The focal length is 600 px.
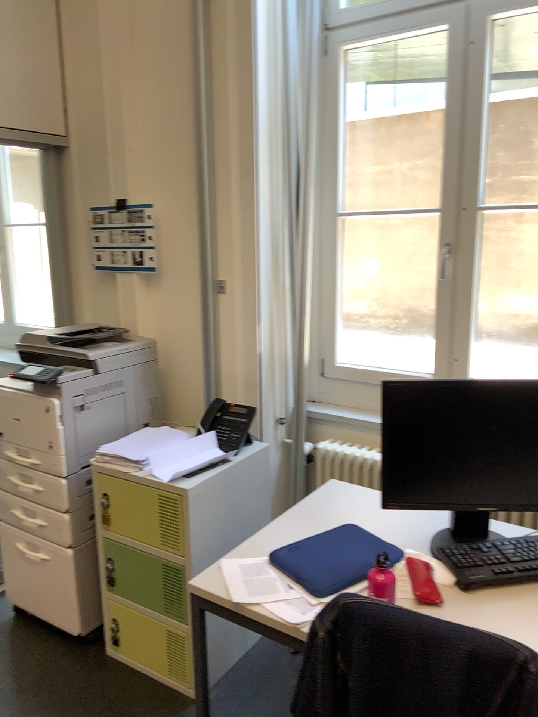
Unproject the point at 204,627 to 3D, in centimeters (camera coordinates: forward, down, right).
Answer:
(212, 99, -23)

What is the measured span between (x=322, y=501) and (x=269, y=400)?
25.1 inches

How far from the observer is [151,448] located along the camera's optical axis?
2.26 m

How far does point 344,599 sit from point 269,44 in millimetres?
2156

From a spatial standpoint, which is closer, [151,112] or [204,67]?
[204,67]

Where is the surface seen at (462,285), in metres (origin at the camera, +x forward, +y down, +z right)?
(2.43, -0.27, 0.79)

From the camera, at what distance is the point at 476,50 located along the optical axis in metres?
2.31

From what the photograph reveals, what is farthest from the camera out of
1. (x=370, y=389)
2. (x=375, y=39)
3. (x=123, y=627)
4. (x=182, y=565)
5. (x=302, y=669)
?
(x=370, y=389)

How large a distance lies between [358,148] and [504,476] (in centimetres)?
203

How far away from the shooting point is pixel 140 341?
2635 mm

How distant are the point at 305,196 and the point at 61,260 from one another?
132 centimetres

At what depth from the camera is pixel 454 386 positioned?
1573 mm

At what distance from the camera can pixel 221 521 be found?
2.16 meters

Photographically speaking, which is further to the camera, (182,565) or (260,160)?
(260,160)

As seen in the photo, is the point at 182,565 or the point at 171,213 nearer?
the point at 182,565

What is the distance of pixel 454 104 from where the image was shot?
7.73ft

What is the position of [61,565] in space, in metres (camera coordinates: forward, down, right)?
(2.39, 0.87, -0.83)

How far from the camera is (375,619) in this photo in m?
1.04

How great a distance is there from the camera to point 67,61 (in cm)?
275

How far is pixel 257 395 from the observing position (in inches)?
101

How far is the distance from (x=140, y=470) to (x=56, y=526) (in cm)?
53

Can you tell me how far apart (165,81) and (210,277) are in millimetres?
836

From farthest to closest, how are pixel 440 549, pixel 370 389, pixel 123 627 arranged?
1. pixel 370 389
2. pixel 123 627
3. pixel 440 549
